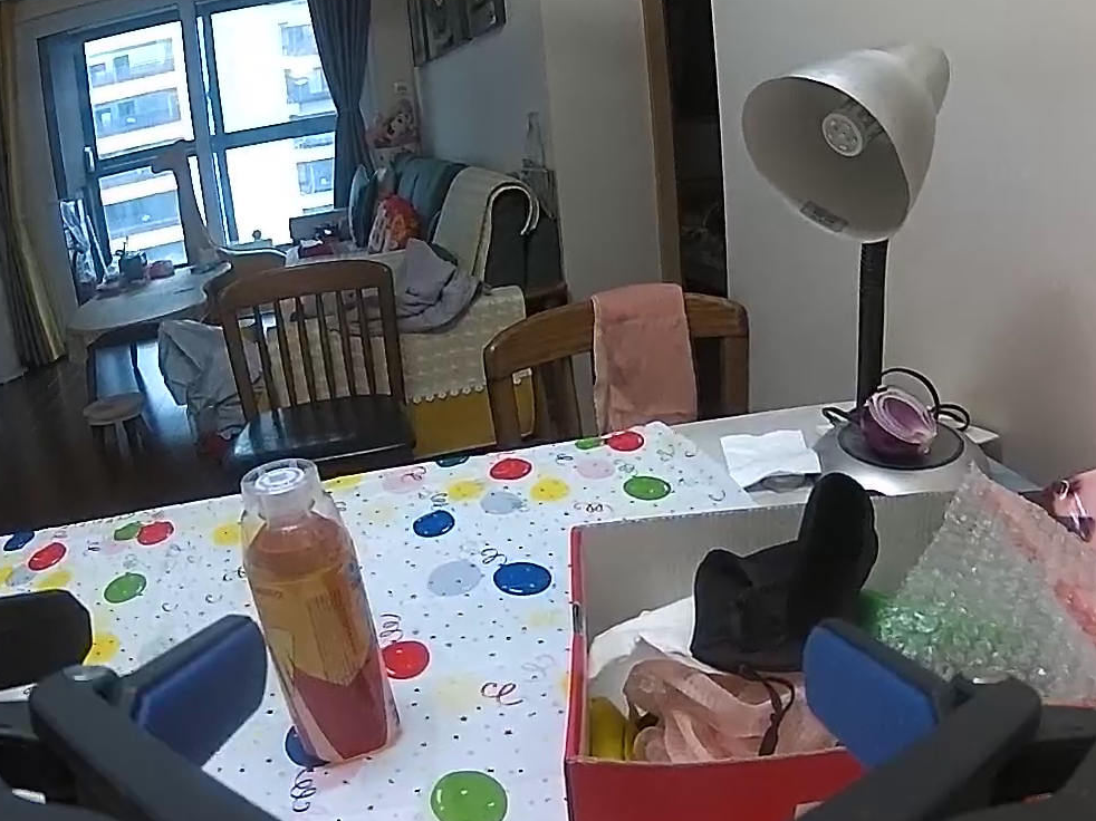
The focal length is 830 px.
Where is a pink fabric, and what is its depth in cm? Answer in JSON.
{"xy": [641, 348], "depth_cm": 129.1}
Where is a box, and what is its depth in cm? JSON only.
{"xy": [627, 569], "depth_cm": 50.7}
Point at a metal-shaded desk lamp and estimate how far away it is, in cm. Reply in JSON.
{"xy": [838, 136], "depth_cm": 53.2}
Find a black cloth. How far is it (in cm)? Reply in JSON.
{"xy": [758, 605], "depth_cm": 40.1}
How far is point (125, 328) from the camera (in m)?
3.128
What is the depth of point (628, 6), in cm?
206.1
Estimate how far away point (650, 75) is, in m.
2.148
